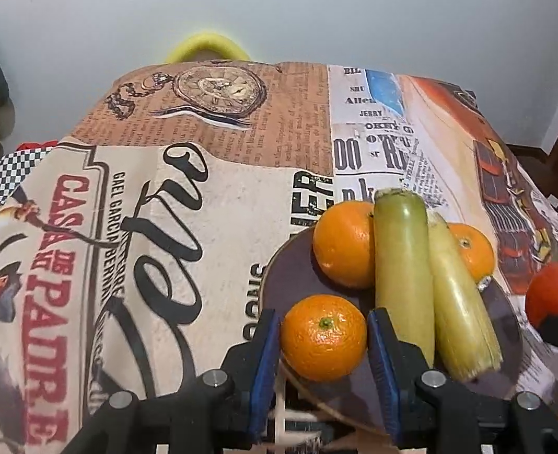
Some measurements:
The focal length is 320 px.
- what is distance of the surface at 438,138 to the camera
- 36.9 cm
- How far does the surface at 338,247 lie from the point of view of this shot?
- 20.8 cm
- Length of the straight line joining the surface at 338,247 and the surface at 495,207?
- 23.5 cm
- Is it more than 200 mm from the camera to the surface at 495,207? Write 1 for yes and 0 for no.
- 1
